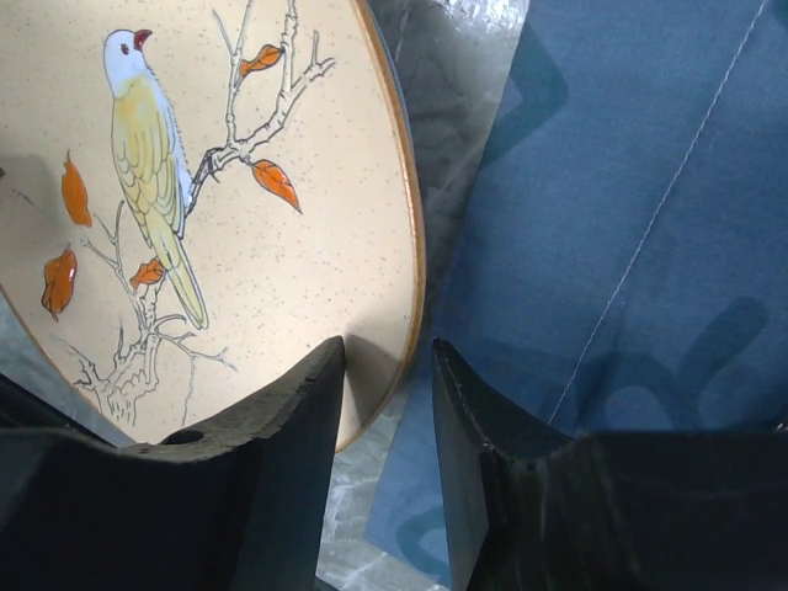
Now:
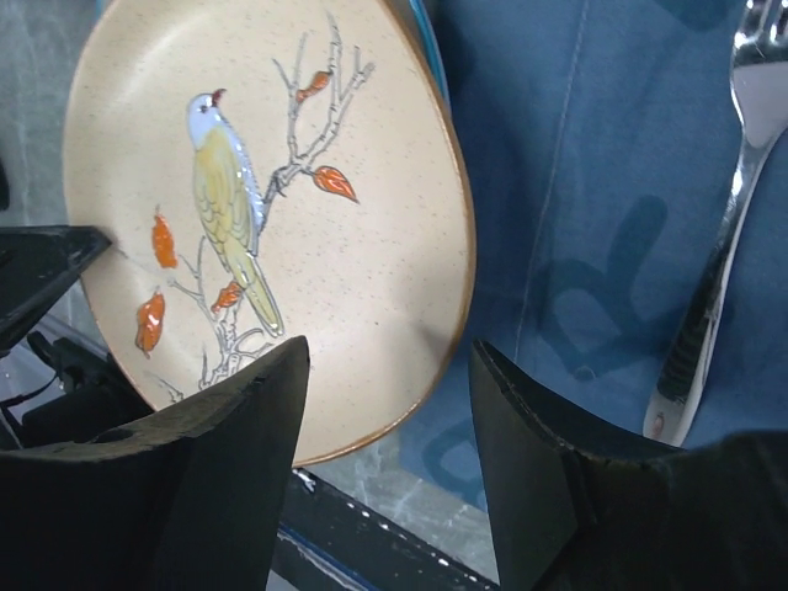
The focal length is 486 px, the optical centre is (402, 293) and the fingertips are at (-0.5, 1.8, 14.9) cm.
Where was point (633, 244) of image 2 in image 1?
[717, 347]
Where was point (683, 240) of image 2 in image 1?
[780, 353]
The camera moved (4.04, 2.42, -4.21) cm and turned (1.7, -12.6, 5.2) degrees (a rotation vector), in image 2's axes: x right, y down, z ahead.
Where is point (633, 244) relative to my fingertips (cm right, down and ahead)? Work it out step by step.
Match in image 1: (717, 347)
Lens distortion: small
With the camera's turn undone = (717, 347) rotated by (-1.7, 12.6, -5.2) degrees = (904, 334)
Disparity in x = 904 - 633 = 271 px
Pixels from centre = 904 - 402 = 502 px
Depth = (focal length * move right - pixels from centre * move ahead) / disparity = (486 * 4.04 - 502 * (-4.21)) / 271 = (1963.44 - (-2113.42)) / 271 = 4076.86 / 271 = 15.0 cm
Right of the camera = (x - centre x) * depth / focal length = (633 - 402) * 15.0 / 486 = 7.1 cm
Down from the camera = (y - centre y) * depth / focal length = (244 - 293) * 15.0 / 486 = -1.5 cm
Offset = (right, down, depth) - fingertips = (7.1, -1.5, 15.0) - (-0.5, 1.8, 14.9) = (7.6, -3.3, 0.1) cm
Between the fingers? no
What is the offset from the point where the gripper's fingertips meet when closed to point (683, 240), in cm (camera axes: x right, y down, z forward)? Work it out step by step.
Match in image 1: (780, 353)
Lens distortion: small
With the camera's turn undone = (780, 353) rotated by (-1.7, 12.6, -5.2) degrees = (999, 335)
Disparity in x = 999 - 683 = 316 px
Pixels from centre = 999 - 402 = 597 px
Depth = (focal length * move right - pixels from centre * move ahead) / disparity = (486 * 4.04 - 597 * (-4.21)) / 316 = (1963.44 - (-2513.37)) / 316 = 4476.81 / 316 = 14.2 cm
Right of the camera ~ 8.4 cm
Down from the camera ~ -1.5 cm
Offset = (right, down, depth) - fingertips = (8.4, -1.5, 14.2) - (-0.5, 1.8, 14.9) = (8.9, -3.3, -0.7) cm
Between the fingers? no
